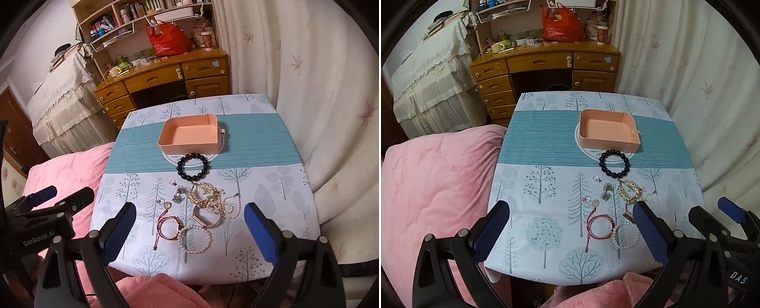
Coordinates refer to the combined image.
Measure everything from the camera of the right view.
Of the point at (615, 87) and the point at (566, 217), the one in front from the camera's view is the point at (566, 217).
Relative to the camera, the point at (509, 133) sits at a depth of 45.2cm.
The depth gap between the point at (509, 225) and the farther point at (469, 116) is 76.5cm.
